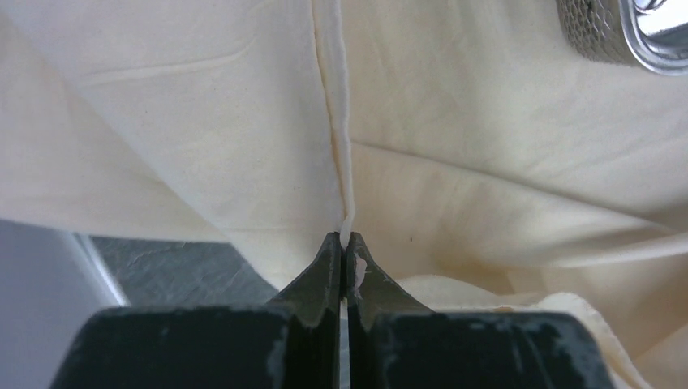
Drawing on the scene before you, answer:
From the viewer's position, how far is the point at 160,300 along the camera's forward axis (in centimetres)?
30.9

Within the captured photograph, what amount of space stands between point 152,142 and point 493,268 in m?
0.269

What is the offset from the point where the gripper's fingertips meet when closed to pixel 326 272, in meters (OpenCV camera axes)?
(-0.004, 0.003, -0.052)

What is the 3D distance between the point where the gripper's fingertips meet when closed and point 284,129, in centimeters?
10.7

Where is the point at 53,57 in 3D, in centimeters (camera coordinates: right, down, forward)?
(-20.7, -9.7, 24.3)

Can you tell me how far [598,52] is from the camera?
0.604 feet

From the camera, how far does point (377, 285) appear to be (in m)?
0.088

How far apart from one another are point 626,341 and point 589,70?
21.6cm

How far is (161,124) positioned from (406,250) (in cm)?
19.8

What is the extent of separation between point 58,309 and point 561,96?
0.464 meters

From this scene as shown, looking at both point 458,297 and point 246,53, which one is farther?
point 458,297

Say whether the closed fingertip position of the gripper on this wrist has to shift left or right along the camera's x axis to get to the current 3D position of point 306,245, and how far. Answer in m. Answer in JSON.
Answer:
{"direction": "left", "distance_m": 0.028}

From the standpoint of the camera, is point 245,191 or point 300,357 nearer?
point 300,357

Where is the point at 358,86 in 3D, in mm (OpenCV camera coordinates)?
(6, -74, 236)

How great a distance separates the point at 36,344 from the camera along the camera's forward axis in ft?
1.013

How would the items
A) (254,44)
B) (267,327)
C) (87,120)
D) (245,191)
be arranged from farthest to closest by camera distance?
(87,120), (245,191), (254,44), (267,327)

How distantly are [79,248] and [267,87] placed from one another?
0.784ft

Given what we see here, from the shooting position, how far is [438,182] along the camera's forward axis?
0.252 metres

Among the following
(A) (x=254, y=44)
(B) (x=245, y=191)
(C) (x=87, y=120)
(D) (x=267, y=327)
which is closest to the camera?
(D) (x=267, y=327)

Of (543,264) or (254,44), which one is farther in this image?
(543,264)

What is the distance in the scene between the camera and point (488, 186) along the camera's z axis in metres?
0.249

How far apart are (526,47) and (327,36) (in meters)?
0.125

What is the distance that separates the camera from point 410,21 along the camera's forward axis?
22.2 centimetres

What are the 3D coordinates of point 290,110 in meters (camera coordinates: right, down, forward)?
(-0.037, -0.054, 0.224)

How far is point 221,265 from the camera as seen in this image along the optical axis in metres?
0.292

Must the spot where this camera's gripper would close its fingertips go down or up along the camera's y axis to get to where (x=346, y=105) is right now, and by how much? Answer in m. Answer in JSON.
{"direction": "up", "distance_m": 0.077}

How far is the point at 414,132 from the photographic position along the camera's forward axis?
0.243m
